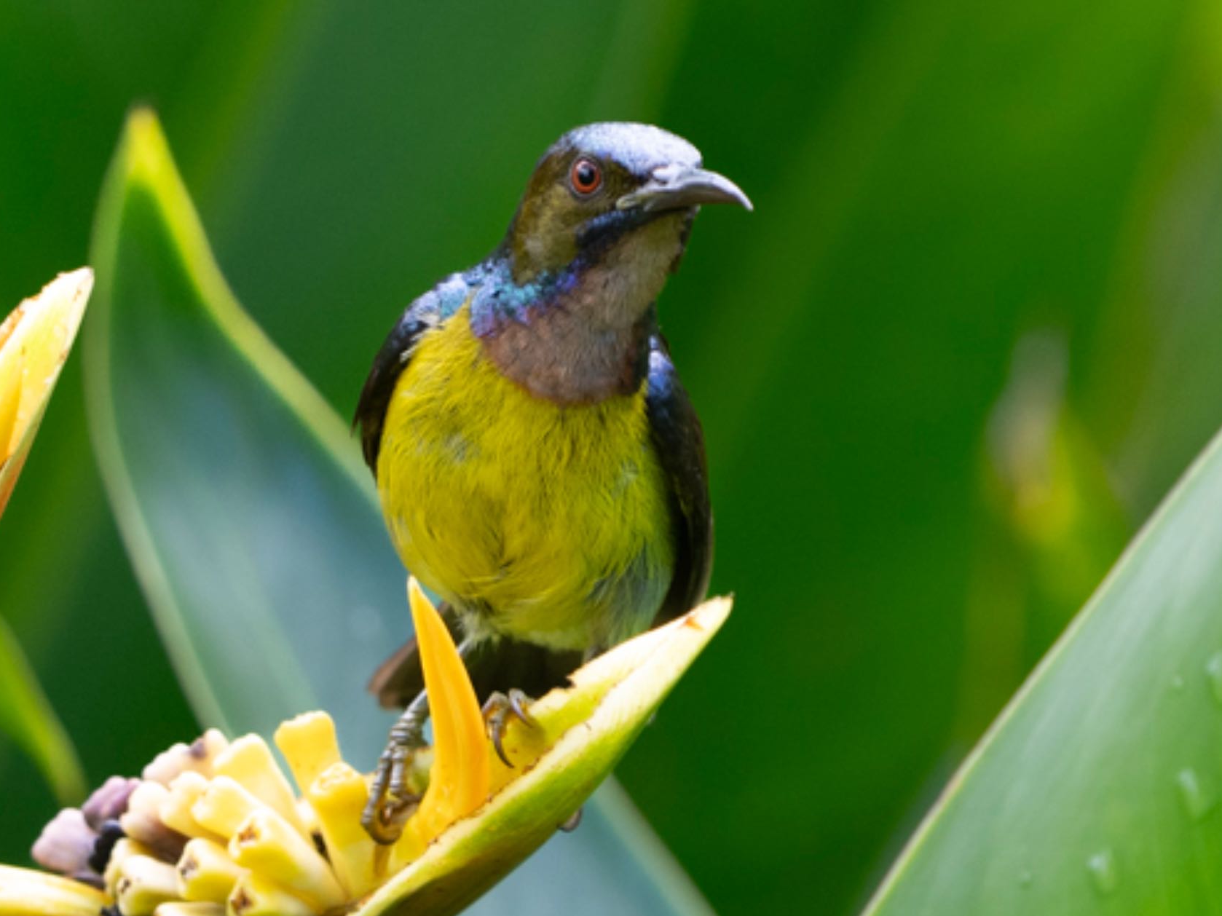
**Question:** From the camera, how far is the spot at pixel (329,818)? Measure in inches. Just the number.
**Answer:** 7.9

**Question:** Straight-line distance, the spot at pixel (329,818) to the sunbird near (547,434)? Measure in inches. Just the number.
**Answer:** 3.1

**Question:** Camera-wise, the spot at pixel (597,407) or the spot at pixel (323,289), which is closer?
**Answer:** spot at pixel (597,407)

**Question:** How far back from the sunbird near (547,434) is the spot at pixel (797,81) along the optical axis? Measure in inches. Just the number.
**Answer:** 2.7

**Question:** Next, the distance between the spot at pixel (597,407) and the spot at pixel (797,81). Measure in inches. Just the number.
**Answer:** 3.4

